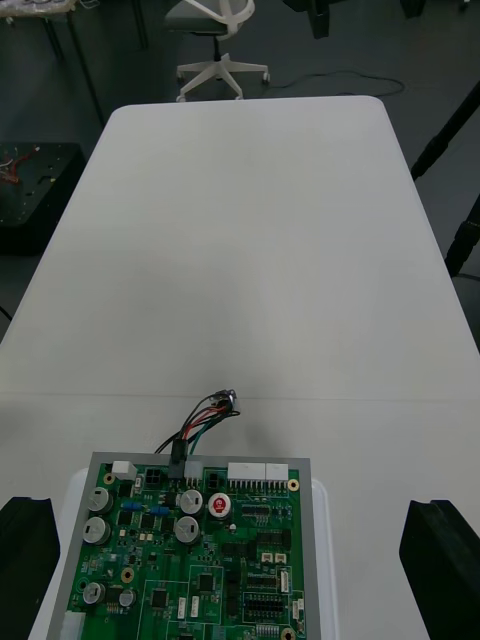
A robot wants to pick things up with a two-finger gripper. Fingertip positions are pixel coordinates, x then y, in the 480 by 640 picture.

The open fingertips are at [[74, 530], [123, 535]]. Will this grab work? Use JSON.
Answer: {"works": true}

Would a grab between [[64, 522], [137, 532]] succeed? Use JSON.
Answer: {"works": true}

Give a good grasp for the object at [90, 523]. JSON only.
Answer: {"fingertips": [[76, 529], [122, 536]]}

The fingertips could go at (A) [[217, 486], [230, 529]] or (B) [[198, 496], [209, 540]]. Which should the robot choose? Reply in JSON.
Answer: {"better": "A", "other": "slips"}

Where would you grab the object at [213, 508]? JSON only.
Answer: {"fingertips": [[220, 534], [221, 485]]}

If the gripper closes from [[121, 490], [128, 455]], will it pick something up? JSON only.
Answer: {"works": true}

